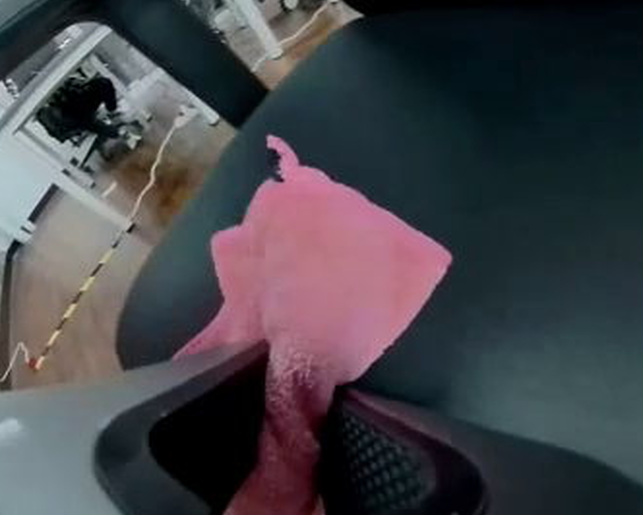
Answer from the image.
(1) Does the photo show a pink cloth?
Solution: yep
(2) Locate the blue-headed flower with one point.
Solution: This photo doesn't show any blue-headed flower.
